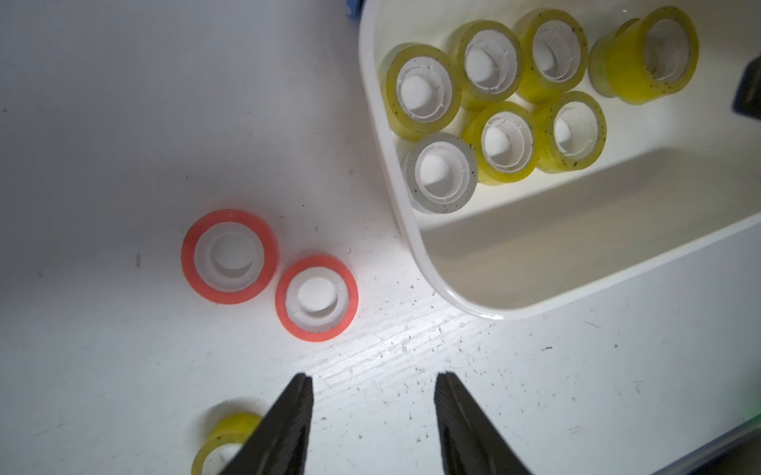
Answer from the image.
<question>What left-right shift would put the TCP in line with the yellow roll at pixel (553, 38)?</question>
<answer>Right: 118 millimeters</answer>
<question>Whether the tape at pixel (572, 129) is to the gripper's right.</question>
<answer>Yes</answer>
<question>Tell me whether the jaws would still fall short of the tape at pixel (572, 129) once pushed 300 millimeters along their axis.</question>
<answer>No</answer>
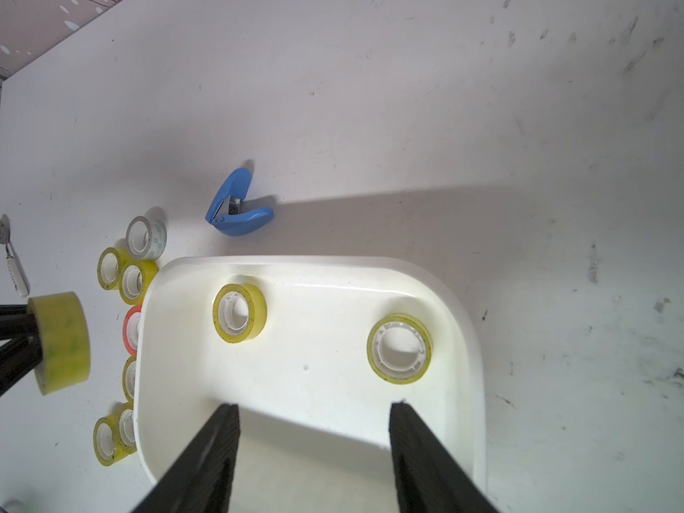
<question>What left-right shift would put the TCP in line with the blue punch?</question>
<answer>Left: 70 millimeters</answer>
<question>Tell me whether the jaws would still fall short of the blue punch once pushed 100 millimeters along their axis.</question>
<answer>Yes</answer>
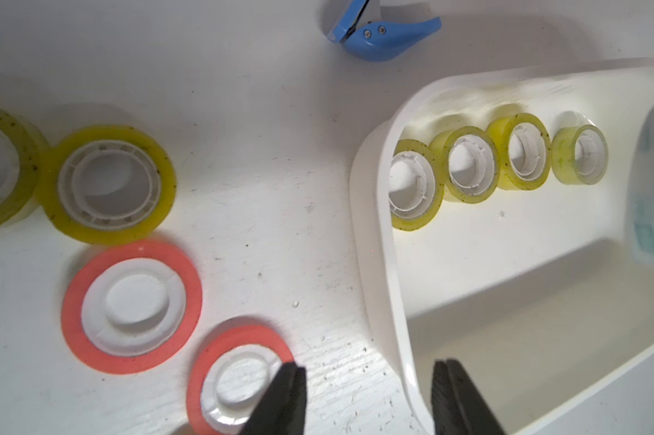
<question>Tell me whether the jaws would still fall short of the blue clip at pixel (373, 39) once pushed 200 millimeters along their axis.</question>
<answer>No</answer>
